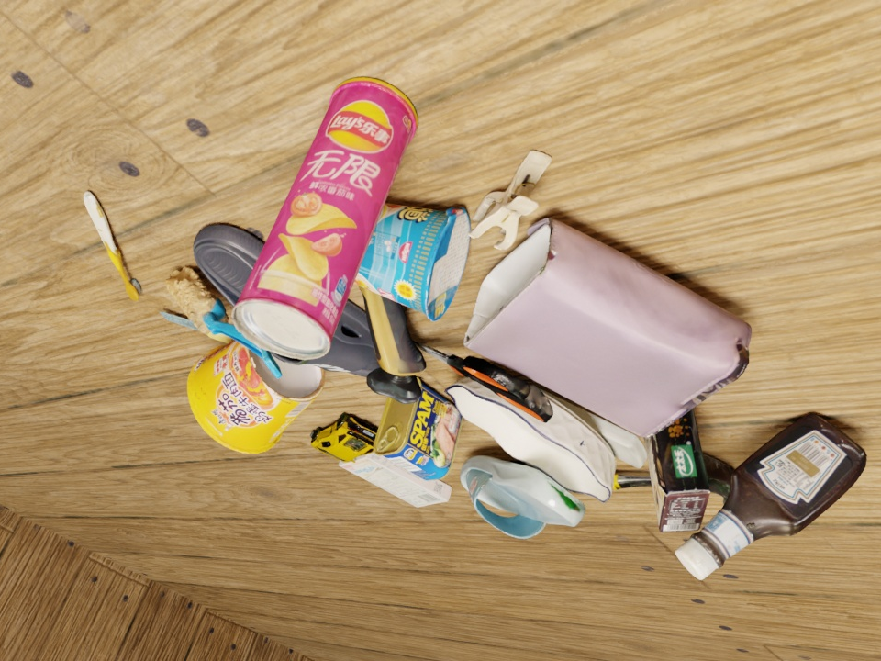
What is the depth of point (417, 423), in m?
0.988
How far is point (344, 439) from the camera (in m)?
1.183
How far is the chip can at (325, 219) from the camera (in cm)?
60.4
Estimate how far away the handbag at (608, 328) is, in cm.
72.1
